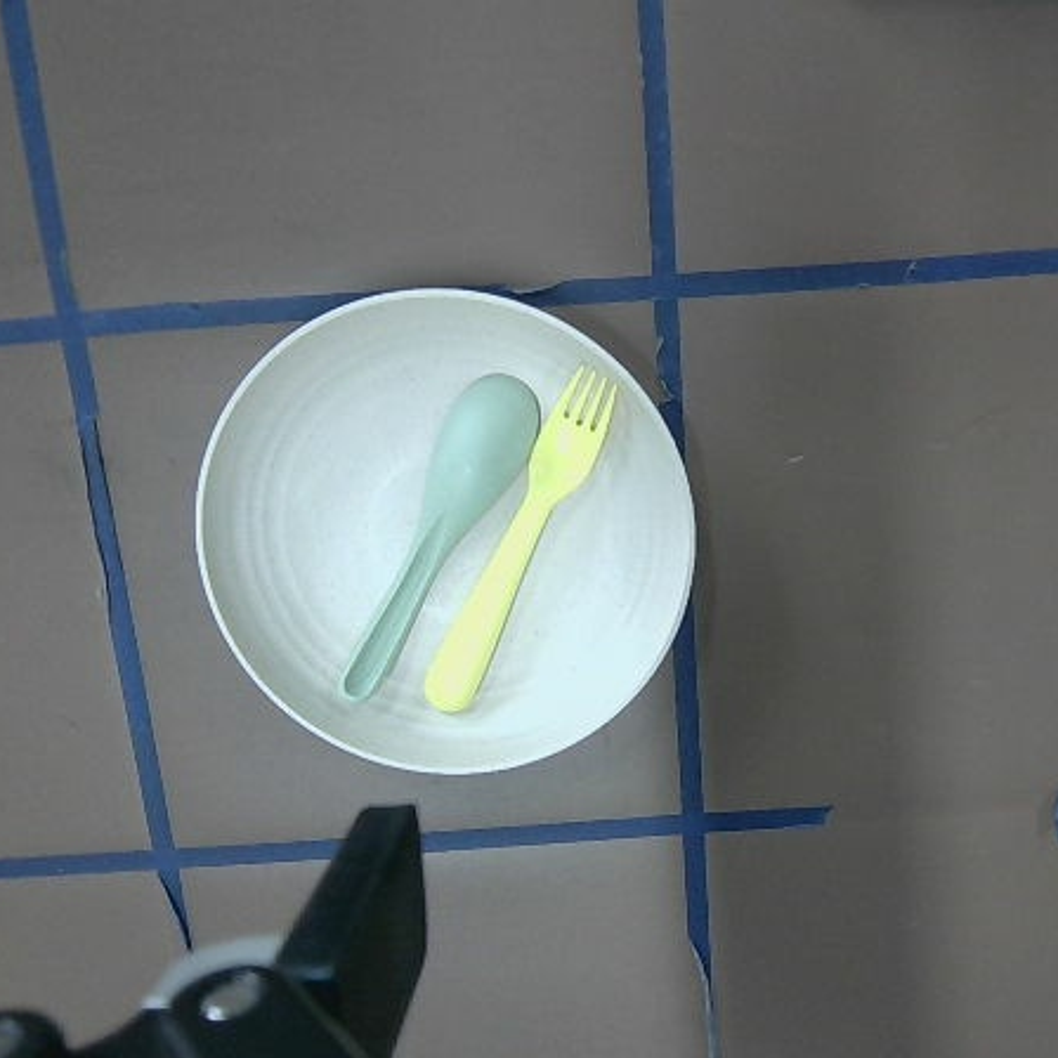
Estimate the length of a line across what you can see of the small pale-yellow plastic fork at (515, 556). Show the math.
Actual size ≈ 15.6 cm
Edges: (444, 709), (601, 375)
Size in pixels = √((601 - 444)² + (709 - 375)²) = 369 px
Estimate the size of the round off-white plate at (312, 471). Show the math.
Actual size ≈ 19.8 cm
Edges: (197, 531), (693, 531)
Size in pixels = 693 - 197 = 496 px
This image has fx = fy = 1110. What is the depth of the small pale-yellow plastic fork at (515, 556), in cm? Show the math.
Distance from the camera = focal length · actual size / size in pixels = 1110 · 15.6 / 369 = 46.9 cm
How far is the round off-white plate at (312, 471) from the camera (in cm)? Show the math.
Distance from the camera = focal length · actual size / size in pixels = 1110 · 19.8 / 496 = 44.3 cm
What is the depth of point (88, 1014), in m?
0.518
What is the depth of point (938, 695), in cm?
49.1
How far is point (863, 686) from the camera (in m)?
0.490
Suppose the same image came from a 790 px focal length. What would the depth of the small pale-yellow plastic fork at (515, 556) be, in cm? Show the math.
Distance from the camera = focal length · actual size / size in pixels = 790 · 15.6 / 369 = 33.4 cm
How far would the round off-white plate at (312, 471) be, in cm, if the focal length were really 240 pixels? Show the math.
Distance from the camera = focal length · actual size / size in pixels = 240 · 19.8 / 496 = 9.6 cm
